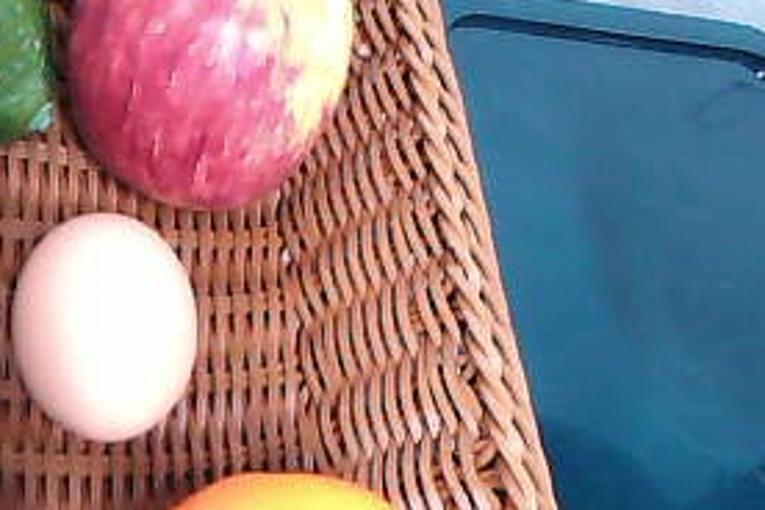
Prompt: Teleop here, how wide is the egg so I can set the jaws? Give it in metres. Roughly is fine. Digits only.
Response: 0.04

